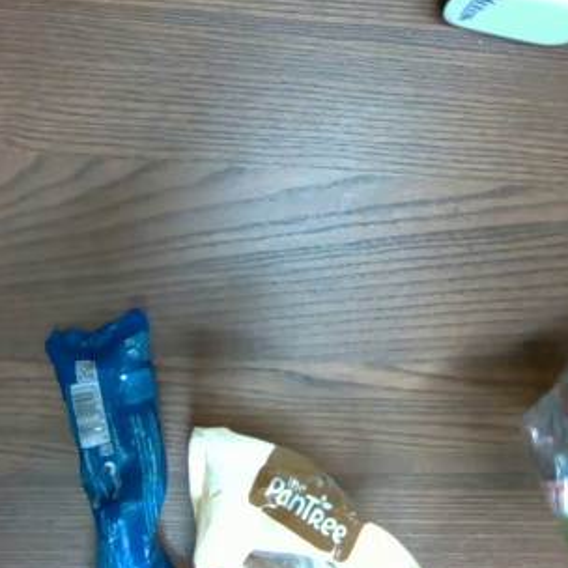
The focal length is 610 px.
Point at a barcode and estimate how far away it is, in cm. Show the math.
Pixel: (86, 391)
Edges: (81, 361), (95, 447)
Apparent size = sqrt((95 - 81)^2 + (447 - 361)^2) = 87 px
Physical size ≈ 5.0 cm
Distance from the camera = focal length * physical size / apparent size = 610 * 5.0 / 87 = 35.1 cm
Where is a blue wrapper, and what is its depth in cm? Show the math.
Pixel: (99, 357)
Edges: (81, 468), (165, 457)
Apparent size = sqrt((165 - 81)^2 + (468 - 457)^2) = 85 px
Physical size ≈ 4.7 cm
Distance from the camera = focal length * physical size / apparent size = 610 * 4.7 / 85 = 33.7 cm
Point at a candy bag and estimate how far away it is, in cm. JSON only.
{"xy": [290, 552], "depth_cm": 34.6}
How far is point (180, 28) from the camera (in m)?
0.363
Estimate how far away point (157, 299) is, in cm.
37.2
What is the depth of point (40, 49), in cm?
35.4
